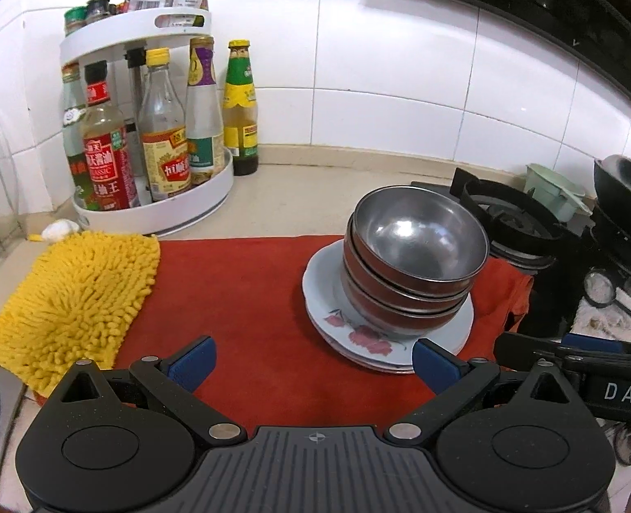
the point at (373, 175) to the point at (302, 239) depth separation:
7.9 inches
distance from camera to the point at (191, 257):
14.1 inches
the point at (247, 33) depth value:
18.0 inches
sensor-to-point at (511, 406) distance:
2.4 inches
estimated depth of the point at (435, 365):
4.4 inches
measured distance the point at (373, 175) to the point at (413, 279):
17.8 inches
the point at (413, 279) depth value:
7.4 inches
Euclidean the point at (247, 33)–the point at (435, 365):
23.9 inches
